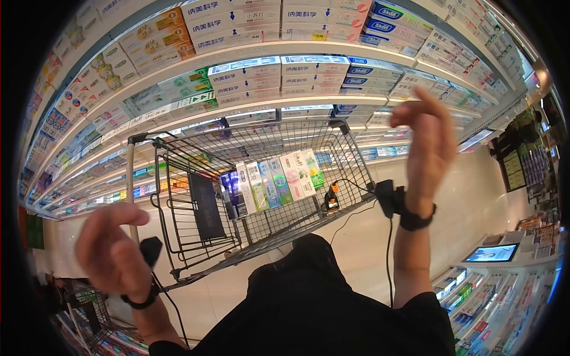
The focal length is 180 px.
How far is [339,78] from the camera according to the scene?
1.783 feet

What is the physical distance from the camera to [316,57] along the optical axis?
18.08 inches

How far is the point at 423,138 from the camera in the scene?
138mm

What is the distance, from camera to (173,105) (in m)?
0.506

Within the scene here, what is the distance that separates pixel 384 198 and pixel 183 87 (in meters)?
0.655

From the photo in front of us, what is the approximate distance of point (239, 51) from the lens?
0.355m

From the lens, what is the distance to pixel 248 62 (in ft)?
1.439

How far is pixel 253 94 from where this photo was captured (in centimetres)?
55.4

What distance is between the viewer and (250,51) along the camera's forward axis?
36.0 centimetres

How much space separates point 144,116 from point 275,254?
43.93 inches

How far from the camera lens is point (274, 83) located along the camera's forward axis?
0.529m

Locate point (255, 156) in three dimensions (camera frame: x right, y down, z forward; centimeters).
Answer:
(-18.1, -13.5, 84.9)

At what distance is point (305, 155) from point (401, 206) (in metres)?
0.653

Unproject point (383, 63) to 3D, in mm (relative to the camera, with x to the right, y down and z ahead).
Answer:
(321, -434, 491)

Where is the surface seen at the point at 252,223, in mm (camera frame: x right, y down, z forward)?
(-205, 192, 879)
